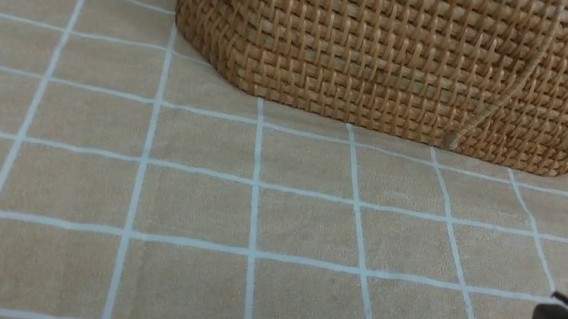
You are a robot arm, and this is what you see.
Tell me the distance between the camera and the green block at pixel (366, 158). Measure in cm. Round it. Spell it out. green block not found
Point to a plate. not found
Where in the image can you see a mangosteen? not found
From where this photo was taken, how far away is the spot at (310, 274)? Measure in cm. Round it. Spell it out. twenty-five centimetres
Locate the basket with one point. (437, 55)
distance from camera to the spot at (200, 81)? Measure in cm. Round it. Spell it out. thirty-two centimetres
